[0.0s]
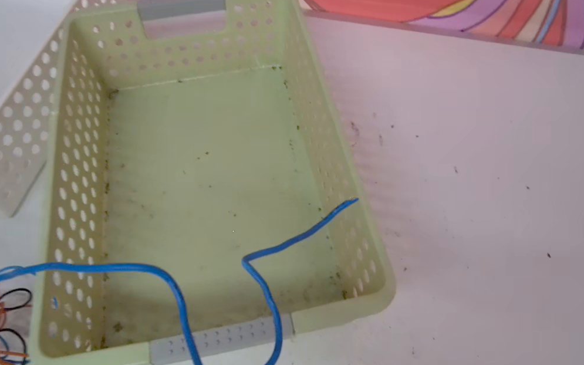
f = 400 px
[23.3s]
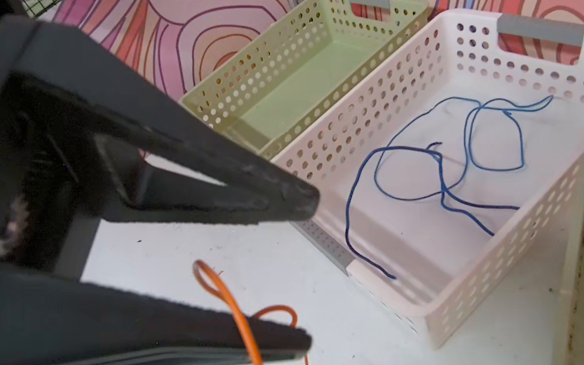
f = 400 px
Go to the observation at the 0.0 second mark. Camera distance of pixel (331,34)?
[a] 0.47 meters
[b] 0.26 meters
[a] 0.47 meters

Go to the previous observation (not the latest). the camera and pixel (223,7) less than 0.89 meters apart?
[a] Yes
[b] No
[a] Yes

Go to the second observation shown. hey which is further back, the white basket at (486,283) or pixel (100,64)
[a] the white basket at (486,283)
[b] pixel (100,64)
[a] the white basket at (486,283)

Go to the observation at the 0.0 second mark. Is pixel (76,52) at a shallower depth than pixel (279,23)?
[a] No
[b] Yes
[b] Yes

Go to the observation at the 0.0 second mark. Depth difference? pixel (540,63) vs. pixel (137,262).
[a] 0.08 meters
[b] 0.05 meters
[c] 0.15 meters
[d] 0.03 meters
[c] 0.15 meters

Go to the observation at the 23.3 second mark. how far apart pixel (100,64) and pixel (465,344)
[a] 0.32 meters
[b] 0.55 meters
[a] 0.32 meters

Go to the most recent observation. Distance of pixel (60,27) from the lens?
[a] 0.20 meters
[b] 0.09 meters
[b] 0.09 meters

